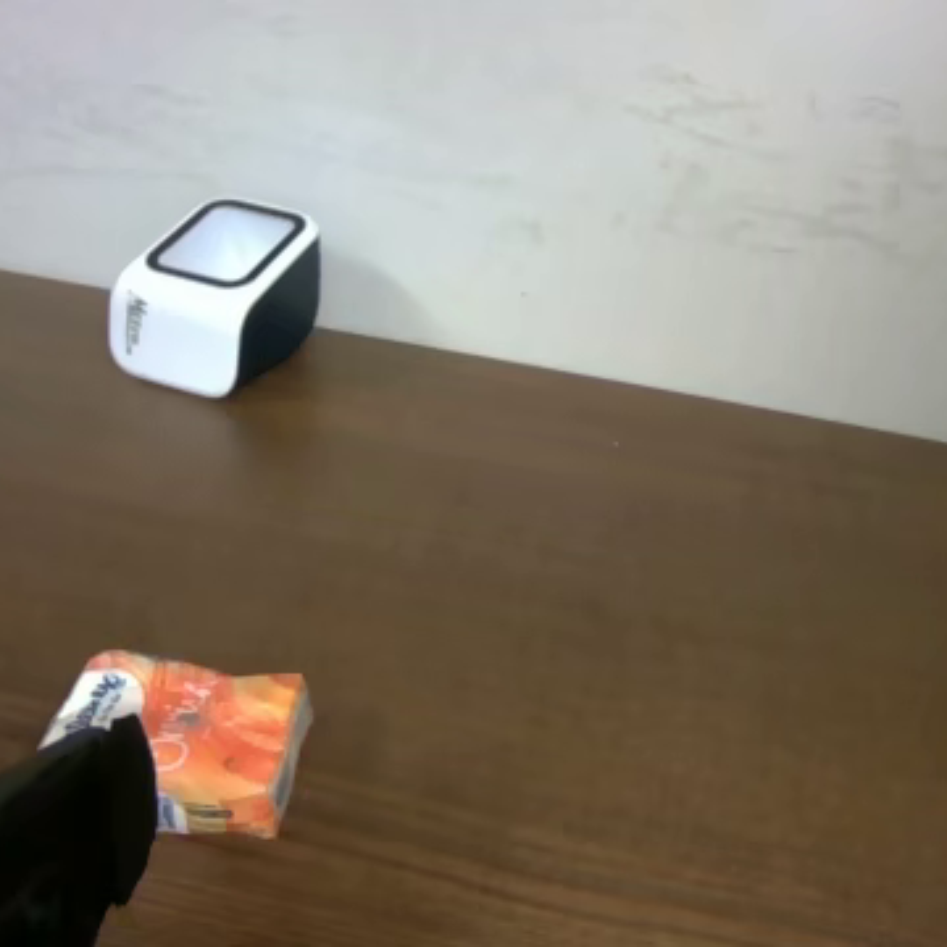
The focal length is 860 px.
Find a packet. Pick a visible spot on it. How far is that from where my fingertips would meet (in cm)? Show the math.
Where the fingertips would meet: at (553, 783), depth ≈ 9.5 cm
Packet: at (227, 722), depth ≈ 27.6 cm
Forward = object depth - fingertip depth = 27.6 - 9.5 = 18.1 cm
Right of the fingertips ≈ -10.6 cm
Down from the fingertips ≈ 4.7 cm
Straight-line distance = sqrt(forward^2 + right^2 + down^2) = sqrt(18.1^2 + (-10.6)^2 + 4.7^2) = 21.5 cm
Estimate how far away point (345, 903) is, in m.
0.256
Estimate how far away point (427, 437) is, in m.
0.515
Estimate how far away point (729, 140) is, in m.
0.545
